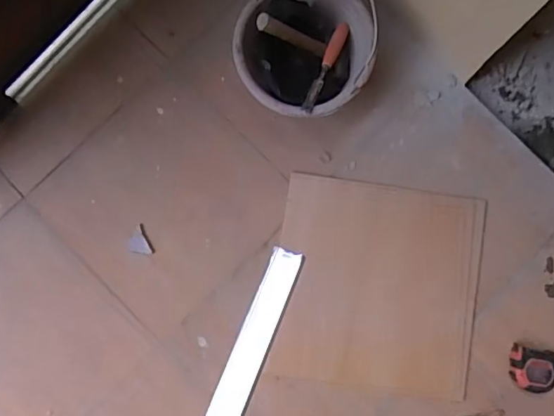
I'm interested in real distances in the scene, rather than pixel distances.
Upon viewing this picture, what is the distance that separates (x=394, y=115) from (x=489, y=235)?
307 millimetres

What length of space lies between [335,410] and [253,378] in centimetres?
67.4

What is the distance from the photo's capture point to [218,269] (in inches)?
42.34

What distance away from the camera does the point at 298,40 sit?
0.94 metres

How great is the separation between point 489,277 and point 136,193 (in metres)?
0.72

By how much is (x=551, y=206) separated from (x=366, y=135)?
40.4cm

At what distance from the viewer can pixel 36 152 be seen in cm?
109.8

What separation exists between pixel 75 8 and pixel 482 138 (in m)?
0.85

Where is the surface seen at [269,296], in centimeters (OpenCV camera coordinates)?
(-0.6, 7.5, 46.1)

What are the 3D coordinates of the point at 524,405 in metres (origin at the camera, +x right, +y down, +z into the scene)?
(0.487, 0.387, 1.040)

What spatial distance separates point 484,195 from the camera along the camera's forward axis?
1074 mm

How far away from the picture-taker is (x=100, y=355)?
108.7 centimetres

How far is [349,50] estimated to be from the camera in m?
1.02

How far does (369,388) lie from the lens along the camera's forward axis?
41.33 inches

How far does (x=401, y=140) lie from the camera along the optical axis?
1078 mm

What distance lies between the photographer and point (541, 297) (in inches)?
41.71

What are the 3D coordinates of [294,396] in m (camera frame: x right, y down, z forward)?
(0.035, 0.367, 1.055)

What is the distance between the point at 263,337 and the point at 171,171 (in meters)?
0.70
